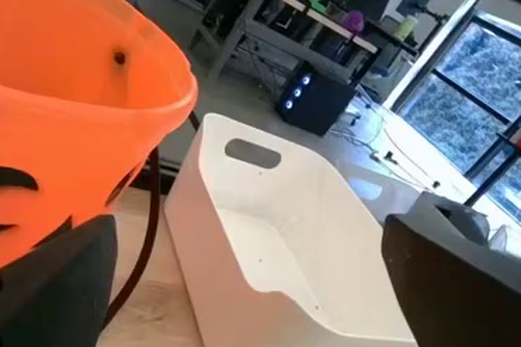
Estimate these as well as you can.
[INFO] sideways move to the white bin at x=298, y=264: 6.1 cm to the right
